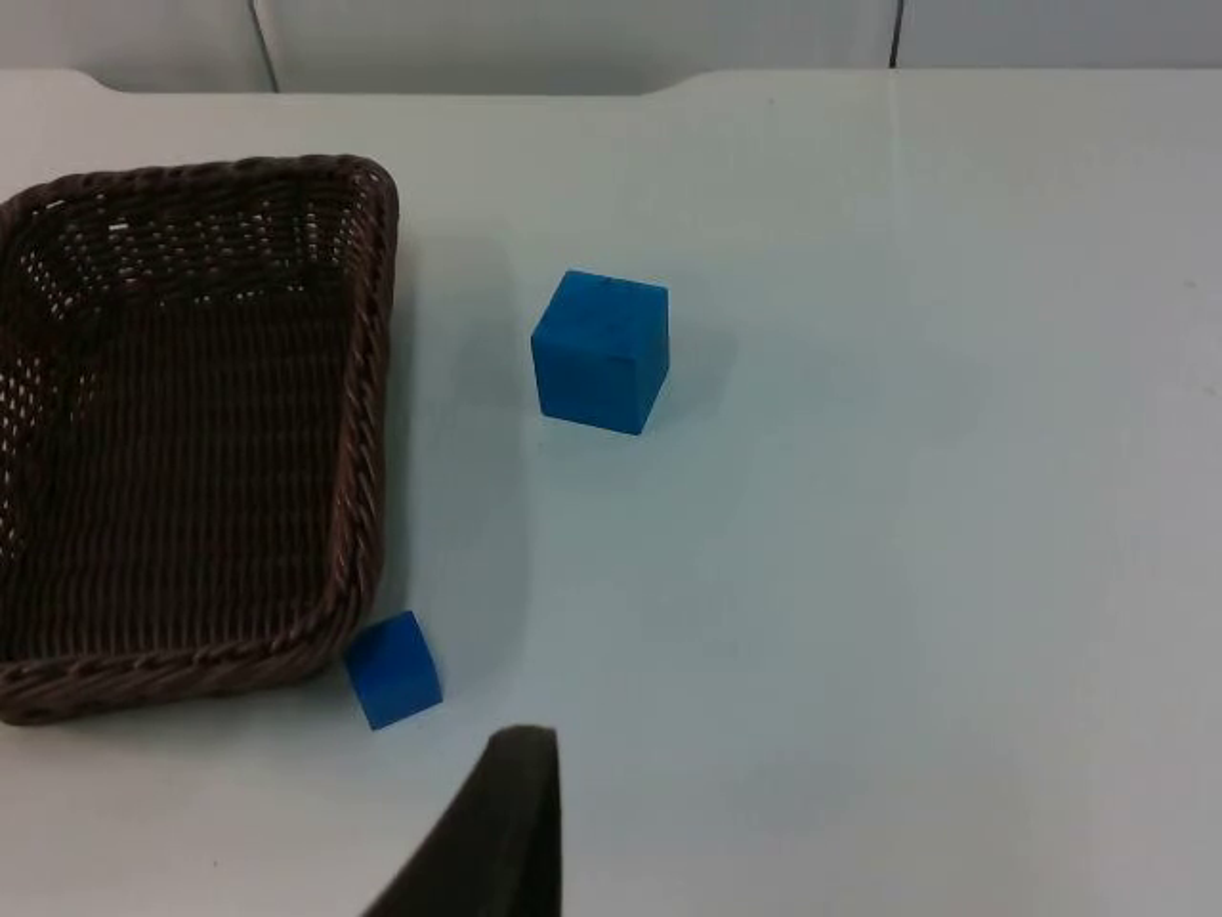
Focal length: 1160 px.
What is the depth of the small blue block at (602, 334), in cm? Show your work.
Real span ≈ 6.5 cm
Opposite edges: (586, 423), (613, 280)
Span in the image = √((613 − 586)² + (423 − 280)²) = 146 px
Distance = focal length × real span ÷ span in the image = 1160 × 6.5 ÷ 146 = 51.6 cm
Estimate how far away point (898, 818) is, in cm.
40.4
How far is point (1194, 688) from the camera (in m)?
0.431
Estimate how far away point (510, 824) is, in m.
0.094
